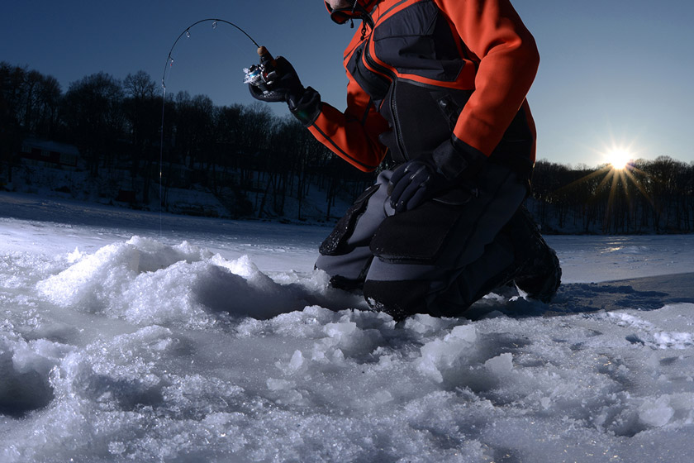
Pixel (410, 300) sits 1.4 metres from the camera.
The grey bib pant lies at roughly 1.4 metres from the camera.
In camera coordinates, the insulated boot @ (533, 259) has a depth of 1.6 metres.
